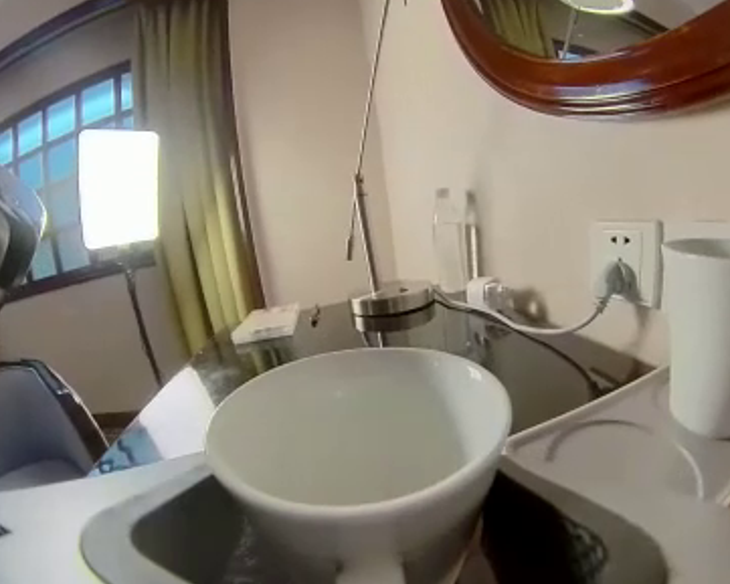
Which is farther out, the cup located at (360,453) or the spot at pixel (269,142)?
I think the spot at pixel (269,142).

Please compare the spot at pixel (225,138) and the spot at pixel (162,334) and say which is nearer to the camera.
The spot at pixel (225,138) is closer to the camera.

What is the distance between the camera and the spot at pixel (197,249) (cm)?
Somewhere near 125.5 centimetres.

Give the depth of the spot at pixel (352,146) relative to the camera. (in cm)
119.1 centimetres from the camera.

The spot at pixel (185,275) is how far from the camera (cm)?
Approximately 127.2 centimetres.

